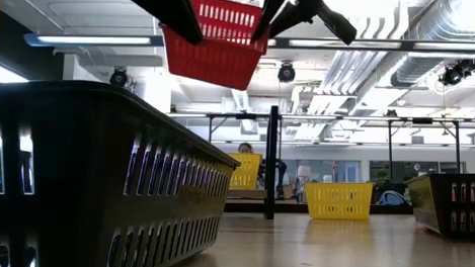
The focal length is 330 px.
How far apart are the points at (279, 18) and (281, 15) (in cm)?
0.6
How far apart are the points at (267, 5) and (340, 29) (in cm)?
9.3
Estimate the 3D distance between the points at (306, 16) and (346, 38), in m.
0.059
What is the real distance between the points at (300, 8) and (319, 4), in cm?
2.3
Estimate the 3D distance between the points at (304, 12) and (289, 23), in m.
0.022
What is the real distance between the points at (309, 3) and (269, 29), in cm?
5.6
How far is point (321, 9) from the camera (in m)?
0.398
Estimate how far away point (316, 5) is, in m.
0.407
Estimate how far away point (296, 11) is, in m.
0.387
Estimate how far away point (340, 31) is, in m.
0.403
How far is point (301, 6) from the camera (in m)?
0.396
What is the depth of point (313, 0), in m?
0.392
